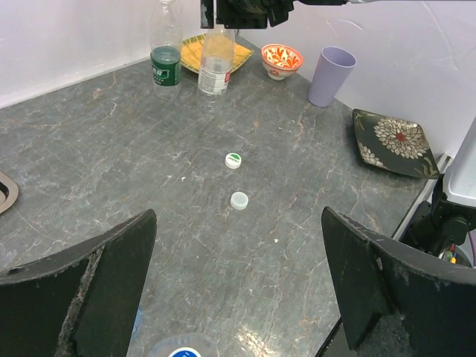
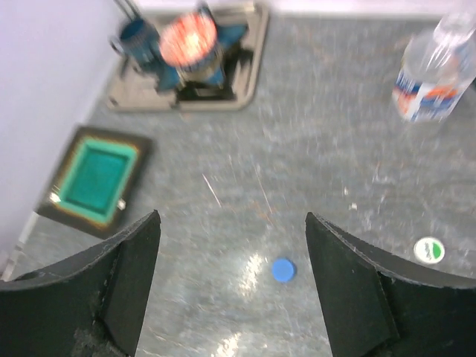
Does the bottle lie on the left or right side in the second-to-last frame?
left
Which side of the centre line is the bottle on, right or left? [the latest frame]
right
